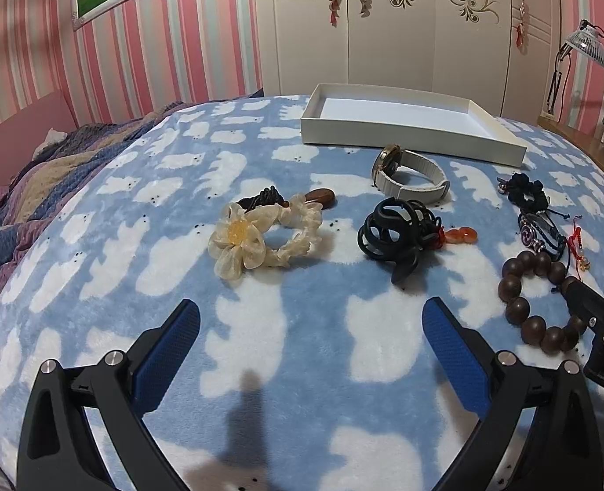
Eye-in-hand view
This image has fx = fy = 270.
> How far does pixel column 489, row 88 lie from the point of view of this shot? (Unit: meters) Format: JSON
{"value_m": 0.903}
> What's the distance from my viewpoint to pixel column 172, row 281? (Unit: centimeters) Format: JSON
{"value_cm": 18.8}
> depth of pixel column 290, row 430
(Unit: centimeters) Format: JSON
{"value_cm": 11.6}
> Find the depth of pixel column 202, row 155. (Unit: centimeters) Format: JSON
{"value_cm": 33.1}
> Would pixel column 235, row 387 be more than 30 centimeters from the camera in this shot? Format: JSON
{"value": false}
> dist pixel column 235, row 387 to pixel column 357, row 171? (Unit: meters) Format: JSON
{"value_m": 0.239}
